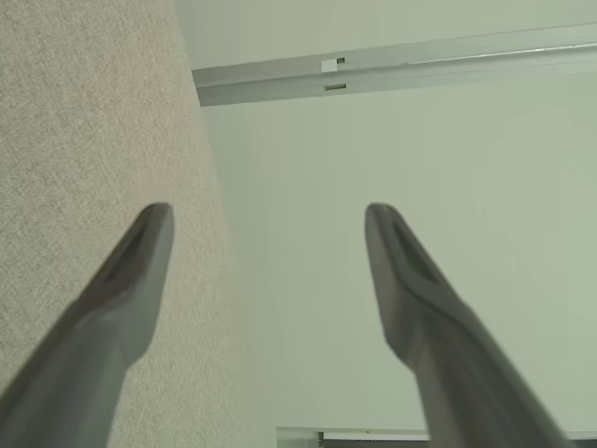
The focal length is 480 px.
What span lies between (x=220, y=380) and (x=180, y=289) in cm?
13.0

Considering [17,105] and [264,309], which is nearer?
[17,105]

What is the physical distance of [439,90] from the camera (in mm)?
759

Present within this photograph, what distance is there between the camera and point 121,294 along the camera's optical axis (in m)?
0.08

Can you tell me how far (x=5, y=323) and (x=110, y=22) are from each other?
0.561ft

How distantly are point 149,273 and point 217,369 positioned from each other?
0.36m

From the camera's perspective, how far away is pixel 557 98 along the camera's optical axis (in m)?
0.76

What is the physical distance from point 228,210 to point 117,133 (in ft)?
2.20

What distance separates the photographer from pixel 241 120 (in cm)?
80.9

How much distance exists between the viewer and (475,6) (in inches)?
26.44

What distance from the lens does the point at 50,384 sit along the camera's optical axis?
6.4cm

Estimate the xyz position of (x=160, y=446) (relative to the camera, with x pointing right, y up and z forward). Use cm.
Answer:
(-8.7, -14.0, 30.2)

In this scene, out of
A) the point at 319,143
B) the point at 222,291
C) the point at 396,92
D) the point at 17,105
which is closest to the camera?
the point at 17,105

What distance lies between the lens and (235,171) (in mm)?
871

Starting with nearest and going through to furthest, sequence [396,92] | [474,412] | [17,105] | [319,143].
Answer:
1. [474,412]
2. [17,105]
3. [396,92]
4. [319,143]

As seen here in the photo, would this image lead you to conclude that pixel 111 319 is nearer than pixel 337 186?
Yes

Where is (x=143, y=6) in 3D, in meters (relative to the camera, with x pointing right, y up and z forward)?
(-0.103, 0.146, 0.302)

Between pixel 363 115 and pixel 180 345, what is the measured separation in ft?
1.84

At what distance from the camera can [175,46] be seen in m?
0.37

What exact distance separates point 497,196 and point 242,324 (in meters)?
0.56

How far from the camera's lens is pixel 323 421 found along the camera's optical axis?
1.32 meters

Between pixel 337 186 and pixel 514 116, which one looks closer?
pixel 514 116

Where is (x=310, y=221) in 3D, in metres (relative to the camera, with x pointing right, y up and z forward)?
(0.023, 0.007, 0.931)
